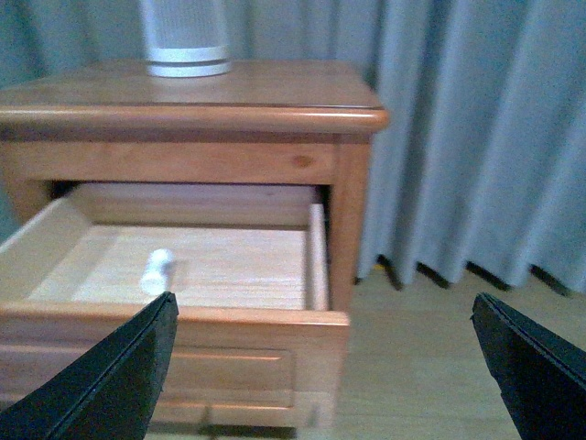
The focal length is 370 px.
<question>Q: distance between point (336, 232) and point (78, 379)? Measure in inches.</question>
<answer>Estimated: 16.4 inches.</answer>
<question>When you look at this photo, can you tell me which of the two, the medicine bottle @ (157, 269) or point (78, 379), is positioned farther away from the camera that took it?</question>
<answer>The medicine bottle @ (157, 269), I'd say.</answer>
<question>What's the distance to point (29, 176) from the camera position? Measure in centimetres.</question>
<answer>It's about 45.6 centimetres away.</answer>
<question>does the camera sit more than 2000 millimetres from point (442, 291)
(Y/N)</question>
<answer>N</answer>
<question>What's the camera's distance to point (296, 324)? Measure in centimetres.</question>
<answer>It's about 26.7 centimetres away.</answer>
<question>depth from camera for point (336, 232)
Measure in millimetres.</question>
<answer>I'd estimate 471 millimetres.</answer>
